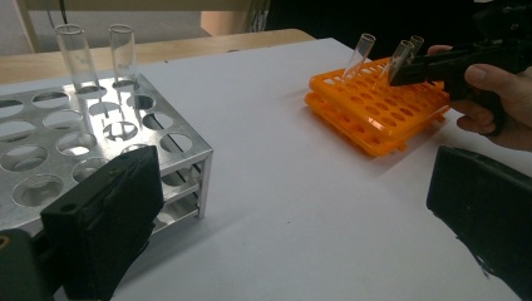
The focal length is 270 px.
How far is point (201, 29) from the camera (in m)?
2.178
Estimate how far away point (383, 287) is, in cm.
20.7
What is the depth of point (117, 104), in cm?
18.1
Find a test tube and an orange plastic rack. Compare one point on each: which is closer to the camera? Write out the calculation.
Test tube: at (70, 38), depth ~ 15.7 cm
Orange plastic rack: at (379, 113), depth ~ 30.5 cm
Compare the depths: 15.7 < 30.5
Closer to the camera: test tube
